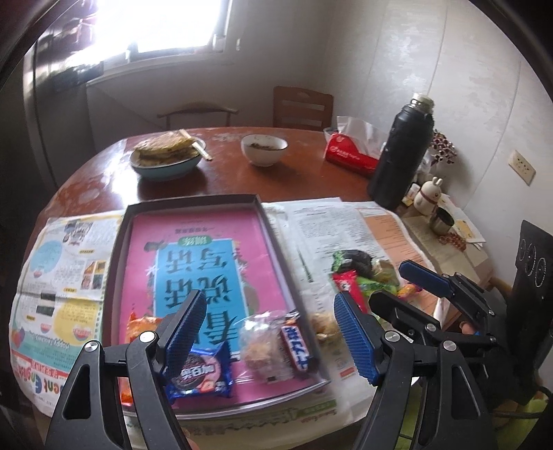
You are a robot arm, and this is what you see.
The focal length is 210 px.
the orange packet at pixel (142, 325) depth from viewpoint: 7.1 inches.
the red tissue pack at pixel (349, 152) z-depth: 22.0 inches.
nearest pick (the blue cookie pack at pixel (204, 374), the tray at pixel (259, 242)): The blue cookie pack.
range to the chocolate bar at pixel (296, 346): 7.9 inches.
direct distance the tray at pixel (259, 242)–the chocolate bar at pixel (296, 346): 6.5 inches.
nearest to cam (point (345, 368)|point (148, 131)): Point (345, 368).
